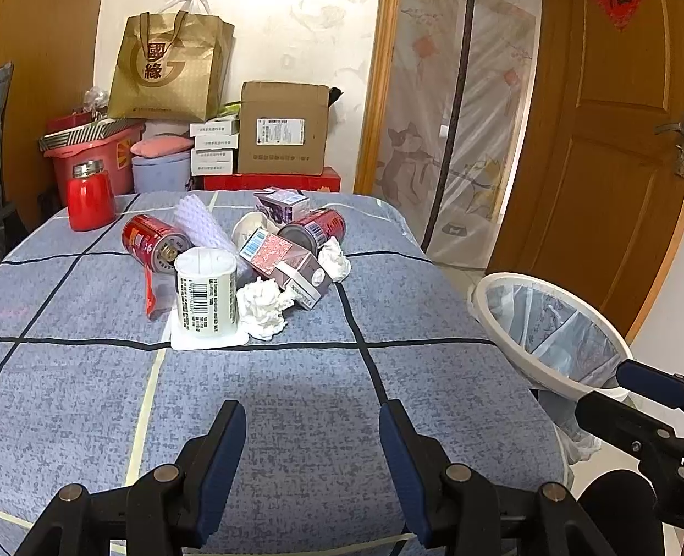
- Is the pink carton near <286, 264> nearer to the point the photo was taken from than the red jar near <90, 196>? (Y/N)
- Y
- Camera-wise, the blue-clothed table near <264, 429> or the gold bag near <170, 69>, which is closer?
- the blue-clothed table
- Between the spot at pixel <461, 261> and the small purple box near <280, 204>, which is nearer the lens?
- the small purple box near <280, 204>
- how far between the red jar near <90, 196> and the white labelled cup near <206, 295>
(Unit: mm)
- ~357mm
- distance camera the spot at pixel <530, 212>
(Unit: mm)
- ~1328mm
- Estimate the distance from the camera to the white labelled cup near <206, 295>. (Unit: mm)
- ~223mm
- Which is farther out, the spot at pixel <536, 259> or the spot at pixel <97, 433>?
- the spot at pixel <536, 259>
